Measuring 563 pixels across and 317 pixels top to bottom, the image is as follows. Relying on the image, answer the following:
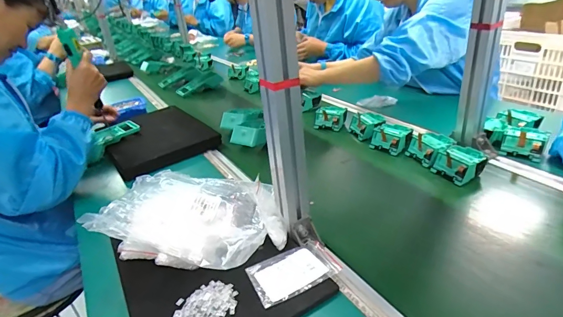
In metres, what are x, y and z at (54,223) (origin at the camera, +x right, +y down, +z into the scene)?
(-0.532, 0.153, 0.834)

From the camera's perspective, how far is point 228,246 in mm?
506

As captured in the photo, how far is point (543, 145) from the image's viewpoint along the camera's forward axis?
2.280ft

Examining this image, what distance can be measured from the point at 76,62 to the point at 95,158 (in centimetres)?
24.6

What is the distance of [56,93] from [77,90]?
1.175 meters

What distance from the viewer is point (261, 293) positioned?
47.2cm

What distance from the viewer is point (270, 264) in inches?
20.42

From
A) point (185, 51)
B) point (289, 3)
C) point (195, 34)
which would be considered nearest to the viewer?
point (289, 3)

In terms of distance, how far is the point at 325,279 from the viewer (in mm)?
481

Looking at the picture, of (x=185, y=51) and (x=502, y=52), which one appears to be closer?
(x=502, y=52)

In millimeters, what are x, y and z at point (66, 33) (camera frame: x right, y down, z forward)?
(-478, -278, 792)

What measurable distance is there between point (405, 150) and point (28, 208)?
0.814m

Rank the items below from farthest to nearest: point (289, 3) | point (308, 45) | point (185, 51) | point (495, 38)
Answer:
point (185, 51) > point (308, 45) > point (495, 38) > point (289, 3)

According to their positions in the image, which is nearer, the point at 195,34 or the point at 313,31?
the point at 313,31

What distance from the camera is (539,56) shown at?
1390mm

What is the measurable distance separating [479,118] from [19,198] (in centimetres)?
93.6

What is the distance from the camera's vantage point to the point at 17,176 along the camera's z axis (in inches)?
27.74

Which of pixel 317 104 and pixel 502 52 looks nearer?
pixel 317 104

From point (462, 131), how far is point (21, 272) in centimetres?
103.7

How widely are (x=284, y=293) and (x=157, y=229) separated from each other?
22.9 centimetres

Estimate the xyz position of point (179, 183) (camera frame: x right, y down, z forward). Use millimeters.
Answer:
(-181, 44, 635)

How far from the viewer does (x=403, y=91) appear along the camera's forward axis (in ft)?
3.688

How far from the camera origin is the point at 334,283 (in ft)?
1.558
